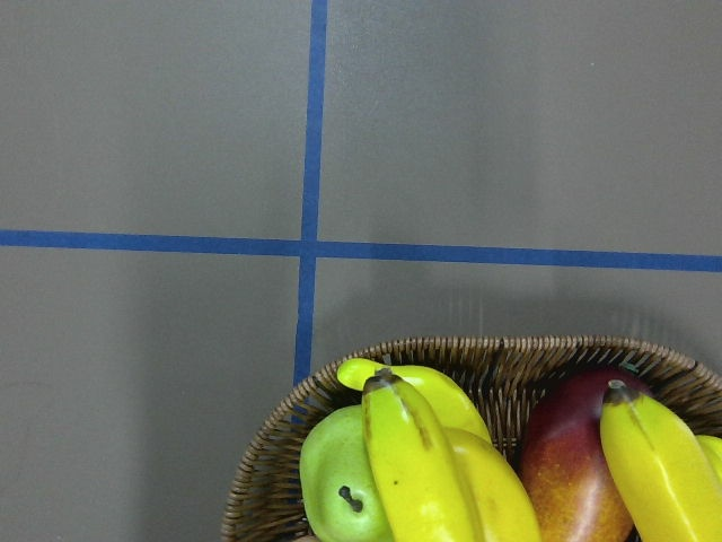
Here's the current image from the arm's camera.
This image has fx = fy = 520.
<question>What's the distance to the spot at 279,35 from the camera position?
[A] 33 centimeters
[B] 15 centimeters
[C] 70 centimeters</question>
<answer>A</answer>
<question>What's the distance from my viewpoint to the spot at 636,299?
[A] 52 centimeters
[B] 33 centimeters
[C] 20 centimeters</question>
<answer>B</answer>
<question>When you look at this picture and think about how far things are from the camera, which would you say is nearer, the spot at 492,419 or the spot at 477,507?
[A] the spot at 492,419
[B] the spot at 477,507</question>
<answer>B</answer>
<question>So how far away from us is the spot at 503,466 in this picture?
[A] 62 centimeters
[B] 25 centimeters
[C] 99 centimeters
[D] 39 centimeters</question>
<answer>B</answer>
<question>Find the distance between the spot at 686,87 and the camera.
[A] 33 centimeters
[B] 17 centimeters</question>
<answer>A</answer>
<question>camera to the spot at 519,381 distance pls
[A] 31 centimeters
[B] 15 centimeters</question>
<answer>A</answer>
